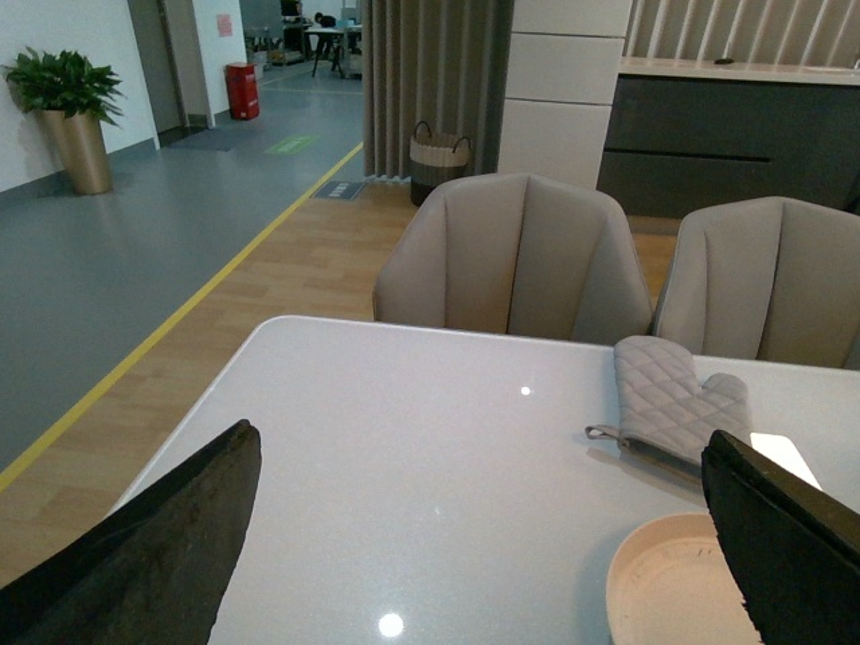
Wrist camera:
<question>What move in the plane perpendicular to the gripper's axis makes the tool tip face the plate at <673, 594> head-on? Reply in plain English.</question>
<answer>Correction is 7.5 inches to the right and 13.2 inches down.</answer>
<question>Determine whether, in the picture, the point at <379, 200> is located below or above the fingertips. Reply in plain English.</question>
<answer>The point at <379, 200> appears above the fingertips in the picture.</answer>
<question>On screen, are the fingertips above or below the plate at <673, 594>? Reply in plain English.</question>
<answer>In the picture, the fingertips are above the plate at <673, 594>.</answer>
